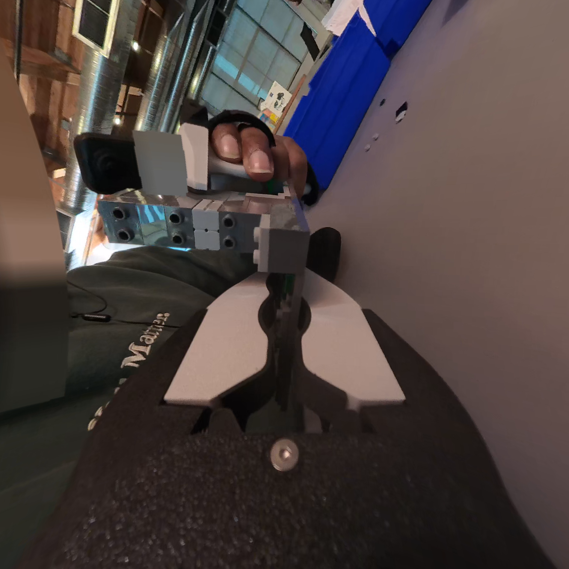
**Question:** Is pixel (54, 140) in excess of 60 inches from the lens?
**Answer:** Yes.

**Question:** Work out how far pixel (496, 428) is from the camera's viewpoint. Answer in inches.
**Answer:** 4.4

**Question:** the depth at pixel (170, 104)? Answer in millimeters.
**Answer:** 4688

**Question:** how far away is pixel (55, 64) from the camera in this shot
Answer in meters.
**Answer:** 2.750

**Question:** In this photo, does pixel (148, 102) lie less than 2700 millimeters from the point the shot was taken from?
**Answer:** No.

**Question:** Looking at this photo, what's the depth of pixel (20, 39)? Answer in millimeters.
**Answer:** 2003

